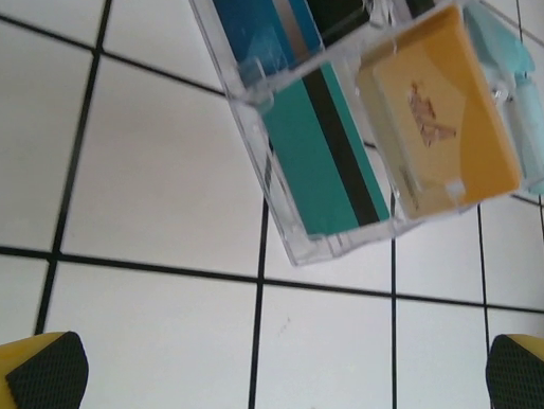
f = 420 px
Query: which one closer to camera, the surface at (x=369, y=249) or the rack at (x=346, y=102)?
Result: The rack at (x=346, y=102)
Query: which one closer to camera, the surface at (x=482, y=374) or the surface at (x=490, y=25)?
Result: The surface at (x=482, y=374)
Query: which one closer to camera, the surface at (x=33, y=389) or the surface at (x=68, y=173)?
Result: The surface at (x=33, y=389)
